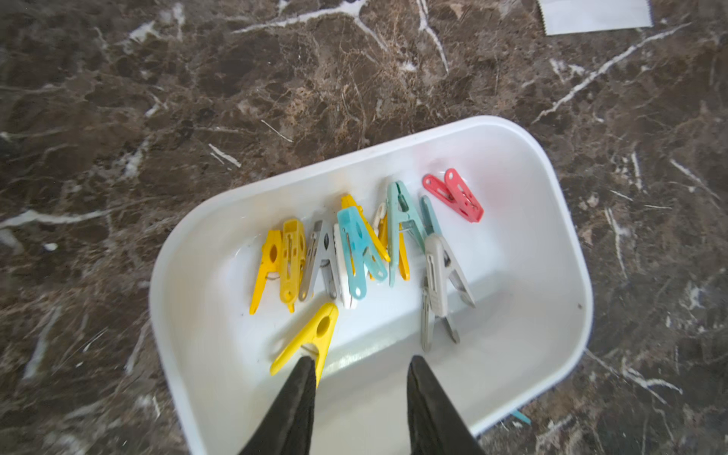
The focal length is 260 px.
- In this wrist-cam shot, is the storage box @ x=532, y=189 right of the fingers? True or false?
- True.
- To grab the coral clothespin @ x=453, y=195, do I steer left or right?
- Going by the photo, right.
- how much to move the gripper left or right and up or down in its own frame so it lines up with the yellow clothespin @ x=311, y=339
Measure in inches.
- You'd move 1.3 inches left and 2.2 inches down.
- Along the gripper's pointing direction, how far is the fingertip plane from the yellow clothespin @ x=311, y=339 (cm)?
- Looks like 6.2 centimeters.
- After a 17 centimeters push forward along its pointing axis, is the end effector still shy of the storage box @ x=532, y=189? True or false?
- False.
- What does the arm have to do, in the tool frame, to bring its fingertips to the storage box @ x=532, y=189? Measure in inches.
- Move 4.8 inches right, 1.2 inches up and 4.3 inches forward.
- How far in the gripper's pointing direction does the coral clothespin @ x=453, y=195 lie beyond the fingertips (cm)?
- 12.7 centimeters ahead.
